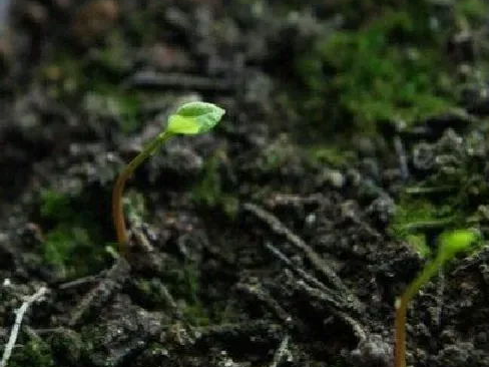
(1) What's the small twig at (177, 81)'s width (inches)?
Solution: 0.1in
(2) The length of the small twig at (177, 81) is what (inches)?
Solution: 0.7in
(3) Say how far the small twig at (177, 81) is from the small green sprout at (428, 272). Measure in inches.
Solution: 3.2in
